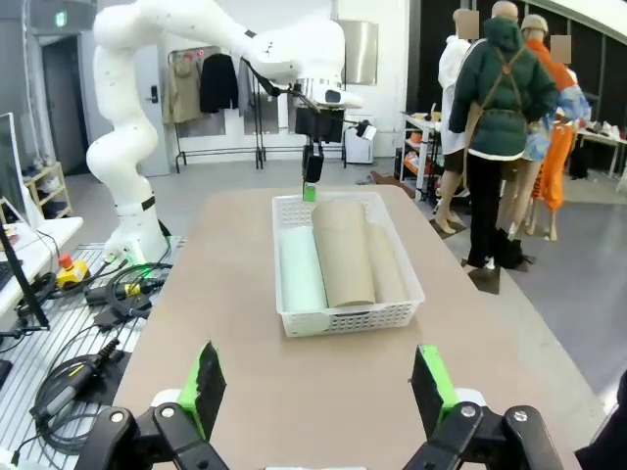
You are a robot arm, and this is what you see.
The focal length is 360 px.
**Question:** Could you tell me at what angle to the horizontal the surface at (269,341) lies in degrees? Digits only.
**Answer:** 0

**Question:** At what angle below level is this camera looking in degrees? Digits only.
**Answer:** 28

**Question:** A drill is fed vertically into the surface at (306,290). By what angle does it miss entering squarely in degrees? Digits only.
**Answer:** 27

